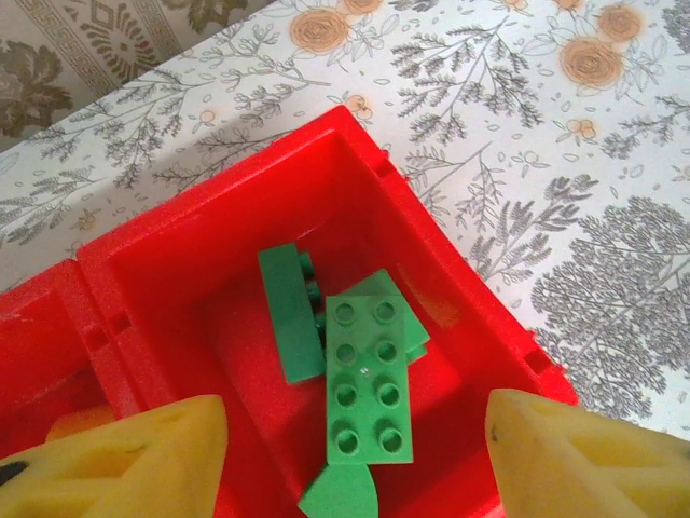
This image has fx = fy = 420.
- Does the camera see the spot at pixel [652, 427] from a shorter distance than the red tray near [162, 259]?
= No
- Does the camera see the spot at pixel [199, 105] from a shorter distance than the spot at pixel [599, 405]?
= No
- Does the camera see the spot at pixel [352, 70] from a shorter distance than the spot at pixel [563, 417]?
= No
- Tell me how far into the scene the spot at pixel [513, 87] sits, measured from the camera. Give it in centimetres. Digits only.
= 26.8
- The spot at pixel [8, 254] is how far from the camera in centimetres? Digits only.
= 23.9
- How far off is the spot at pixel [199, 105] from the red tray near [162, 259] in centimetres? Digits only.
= 13.9
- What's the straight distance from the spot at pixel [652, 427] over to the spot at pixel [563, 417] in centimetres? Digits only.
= 17.8
